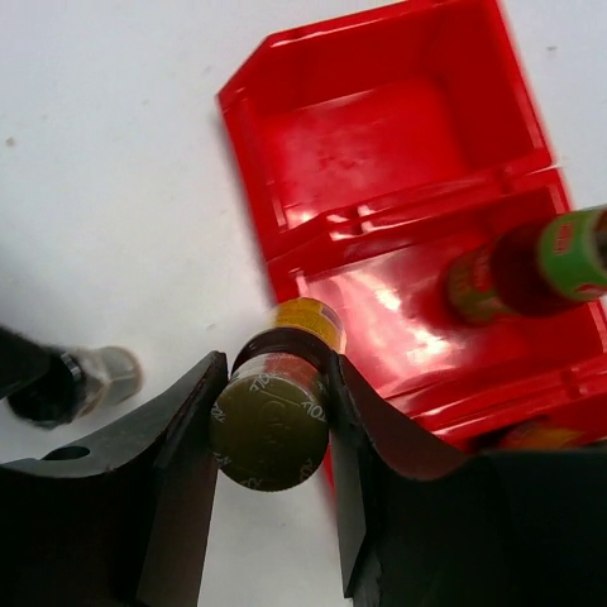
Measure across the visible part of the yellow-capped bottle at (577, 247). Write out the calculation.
Physical size ≈ 3.9 cm
Endpoints: (567, 213), (594, 299)
Size in the image = √((594 − 567)² + (299 − 213)²) = 90 px
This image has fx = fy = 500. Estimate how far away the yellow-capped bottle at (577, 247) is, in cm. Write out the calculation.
Depth = focal length × physical size / size in the image = 500 × 3.9 / 90 = 21.7 cm
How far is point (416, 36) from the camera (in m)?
0.312
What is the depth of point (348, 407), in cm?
10.2
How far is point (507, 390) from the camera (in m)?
0.273
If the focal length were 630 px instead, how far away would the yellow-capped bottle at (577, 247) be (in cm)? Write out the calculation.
Depth = focal length × physical size / size in the image = 630 × 3.9 / 90 = 27.3 cm
